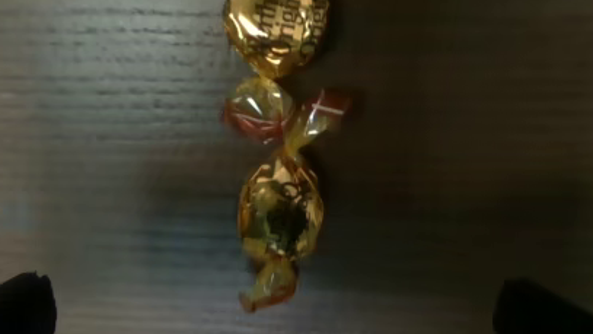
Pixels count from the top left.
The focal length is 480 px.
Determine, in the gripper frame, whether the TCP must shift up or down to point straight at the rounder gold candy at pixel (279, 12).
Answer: The gripper should go up.
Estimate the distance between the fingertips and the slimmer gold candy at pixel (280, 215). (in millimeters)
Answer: My estimate: 14 millimeters.
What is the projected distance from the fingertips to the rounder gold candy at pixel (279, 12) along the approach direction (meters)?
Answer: I'd say 0.025 meters.
